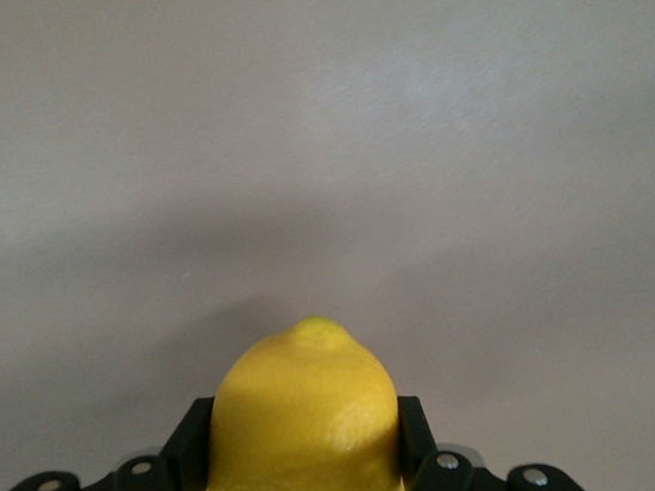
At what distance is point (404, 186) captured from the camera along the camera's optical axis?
23.9 centimetres

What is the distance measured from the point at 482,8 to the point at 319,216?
0.431 ft

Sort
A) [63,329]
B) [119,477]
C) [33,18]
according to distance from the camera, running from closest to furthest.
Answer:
[119,477]
[33,18]
[63,329]

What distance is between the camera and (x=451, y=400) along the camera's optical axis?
260mm

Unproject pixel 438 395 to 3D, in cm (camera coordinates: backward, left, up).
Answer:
(-25.9, -6.3, -8.5)

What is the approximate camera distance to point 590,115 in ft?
0.769

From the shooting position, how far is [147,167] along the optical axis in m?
0.237

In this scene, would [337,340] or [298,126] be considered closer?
[337,340]

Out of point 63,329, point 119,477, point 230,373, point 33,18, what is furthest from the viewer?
point 63,329

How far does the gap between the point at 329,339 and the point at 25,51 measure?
0.677ft

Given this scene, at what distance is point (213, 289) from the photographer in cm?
24.8

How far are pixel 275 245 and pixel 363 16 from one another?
0.123 metres

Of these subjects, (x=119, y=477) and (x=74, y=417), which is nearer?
(x=119, y=477)

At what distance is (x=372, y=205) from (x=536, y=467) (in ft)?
0.514

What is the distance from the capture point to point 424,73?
0.230m

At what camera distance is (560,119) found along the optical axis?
23.5cm

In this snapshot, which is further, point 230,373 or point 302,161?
point 302,161

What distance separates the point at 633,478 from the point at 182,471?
28.1cm

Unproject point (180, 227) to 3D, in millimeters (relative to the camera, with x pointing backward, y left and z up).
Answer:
(-242, 77, 9)

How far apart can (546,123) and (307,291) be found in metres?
0.153

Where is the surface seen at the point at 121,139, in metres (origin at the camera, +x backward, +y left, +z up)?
(-0.234, 0.104, 0.054)

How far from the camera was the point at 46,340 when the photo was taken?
0.825 feet

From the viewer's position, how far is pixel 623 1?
225 millimetres
